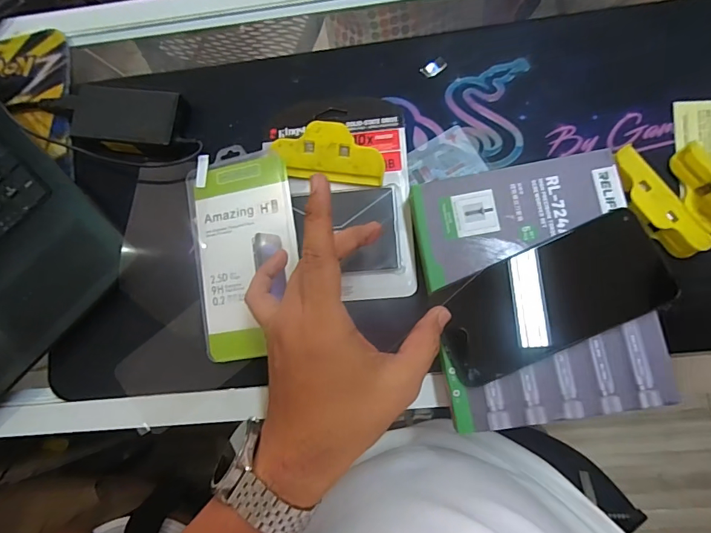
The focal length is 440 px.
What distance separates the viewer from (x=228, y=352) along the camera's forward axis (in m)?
0.360

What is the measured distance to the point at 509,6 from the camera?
63.2cm

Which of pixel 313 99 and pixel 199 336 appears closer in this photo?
pixel 199 336

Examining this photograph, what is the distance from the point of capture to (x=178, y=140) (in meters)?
0.388

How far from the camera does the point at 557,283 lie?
1.405m

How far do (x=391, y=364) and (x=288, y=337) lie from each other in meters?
0.064

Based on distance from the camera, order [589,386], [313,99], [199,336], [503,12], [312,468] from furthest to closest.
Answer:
[503,12] → [313,99] → [199,336] → [589,386] → [312,468]

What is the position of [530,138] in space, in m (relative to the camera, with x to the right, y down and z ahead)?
(0.150, -0.110, 0.377)

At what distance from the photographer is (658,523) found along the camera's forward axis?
1.302m

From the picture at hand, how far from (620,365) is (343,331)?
0.212 meters

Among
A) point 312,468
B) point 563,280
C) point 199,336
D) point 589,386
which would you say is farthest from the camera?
point 563,280

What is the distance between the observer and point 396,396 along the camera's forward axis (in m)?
0.258

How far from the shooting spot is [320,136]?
0.367m

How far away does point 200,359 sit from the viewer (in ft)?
1.182

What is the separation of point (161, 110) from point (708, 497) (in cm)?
169.9

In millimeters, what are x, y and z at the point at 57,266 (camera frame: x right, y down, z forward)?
(-252, 0, 372)

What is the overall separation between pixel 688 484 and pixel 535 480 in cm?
137.8

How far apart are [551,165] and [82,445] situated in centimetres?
134.7

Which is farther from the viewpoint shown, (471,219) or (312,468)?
(471,219)

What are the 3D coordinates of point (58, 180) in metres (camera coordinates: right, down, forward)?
(-0.262, -0.075, 0.387)

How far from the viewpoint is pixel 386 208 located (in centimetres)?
37.4

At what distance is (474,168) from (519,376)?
0.174 m
